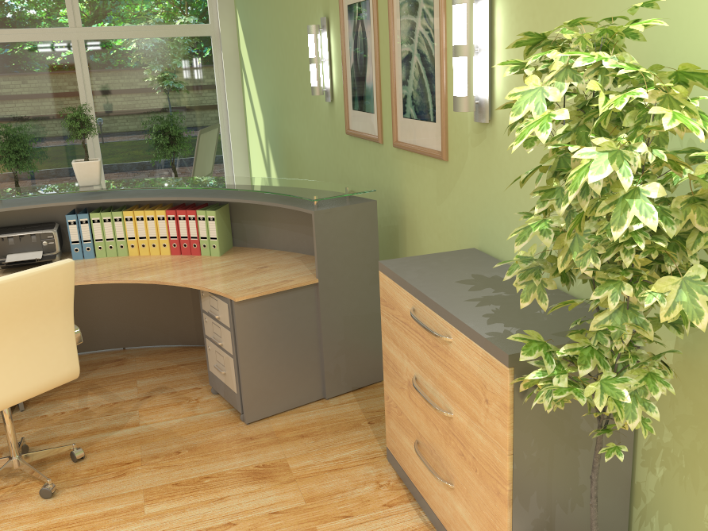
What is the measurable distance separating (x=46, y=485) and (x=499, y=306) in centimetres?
218

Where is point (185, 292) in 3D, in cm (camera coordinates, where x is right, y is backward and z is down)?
(-112, -470, 18)

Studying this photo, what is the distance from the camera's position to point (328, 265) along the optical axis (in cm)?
375

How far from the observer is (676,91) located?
4.28 feet

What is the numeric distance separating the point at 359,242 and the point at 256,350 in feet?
2.60

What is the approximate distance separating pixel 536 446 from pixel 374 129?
103 inches

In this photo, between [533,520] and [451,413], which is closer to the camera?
[533,520]

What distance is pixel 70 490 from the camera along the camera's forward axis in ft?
10.6

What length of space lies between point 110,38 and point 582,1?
24.1ft

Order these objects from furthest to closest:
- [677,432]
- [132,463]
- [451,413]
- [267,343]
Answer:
1. [267,343]
2. [132,463]
3. [451,413]
4. [677,432]

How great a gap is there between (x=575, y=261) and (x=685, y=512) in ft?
3.33

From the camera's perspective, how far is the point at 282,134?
689cm

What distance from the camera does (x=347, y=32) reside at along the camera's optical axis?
4565mm

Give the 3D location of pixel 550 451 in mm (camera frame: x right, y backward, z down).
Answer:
(606, -2159, 573)

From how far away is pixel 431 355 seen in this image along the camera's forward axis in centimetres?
260

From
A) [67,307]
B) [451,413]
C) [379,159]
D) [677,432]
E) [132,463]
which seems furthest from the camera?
[379,159]

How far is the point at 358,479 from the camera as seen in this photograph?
318cm

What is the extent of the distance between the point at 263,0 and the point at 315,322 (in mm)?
4350

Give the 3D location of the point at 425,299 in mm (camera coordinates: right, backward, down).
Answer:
(264, -2578, 125)

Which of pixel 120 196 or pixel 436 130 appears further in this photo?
pixel 120 196

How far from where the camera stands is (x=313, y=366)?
3.86 m

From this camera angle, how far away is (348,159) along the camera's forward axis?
4905 millimetres

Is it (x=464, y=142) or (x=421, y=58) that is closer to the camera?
(x=464, y=142)
